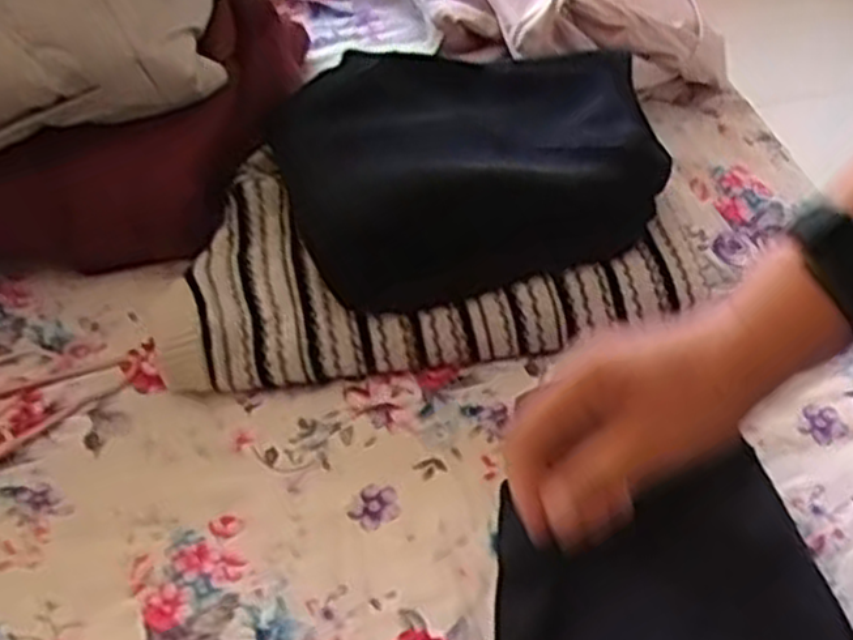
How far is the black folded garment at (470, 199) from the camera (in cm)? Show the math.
Edges: (274, 161), (671, 161)
Real span ≈ 28.1 cm
Apparent span = 671 − 274 = 397 px
Focal length ≈ 1050 px
Depth = focal length × real span / apparent span = 1050 × 28.1 / 397 = 74.3 cm
